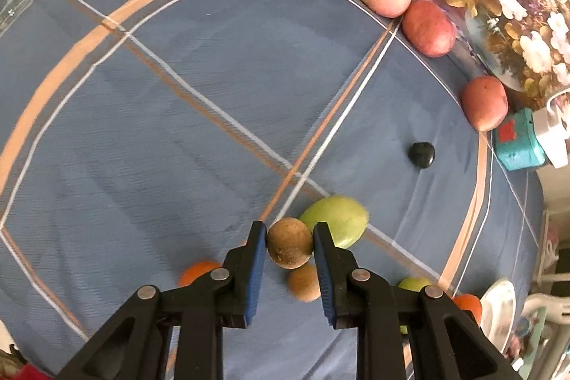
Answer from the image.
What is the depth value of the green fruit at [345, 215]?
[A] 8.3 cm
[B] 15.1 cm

[B]

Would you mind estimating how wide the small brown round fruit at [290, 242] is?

2.2 cm.

